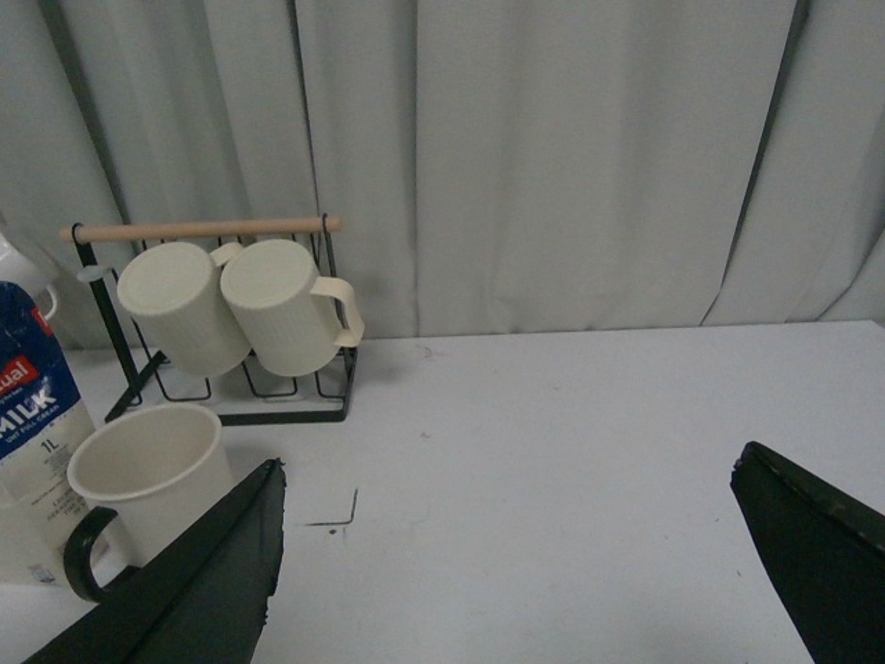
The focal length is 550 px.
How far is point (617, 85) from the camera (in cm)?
48.6
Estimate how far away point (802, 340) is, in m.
0.62
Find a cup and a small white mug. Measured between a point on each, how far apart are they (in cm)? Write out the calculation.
Cup: at (278, 296), depth ≈ 41.8 cm
Small white mug: at (155, 466), depth ≈ 40.5 cm
Gap across the image ≈ 15.4 cm
Depth gap = 41.8 - 40.5 = 1.3 cm
Distance = √(gap across the image² + depth gap²) = √(15.4² + 1.3²) = 15.5 cm
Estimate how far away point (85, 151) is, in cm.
50.5
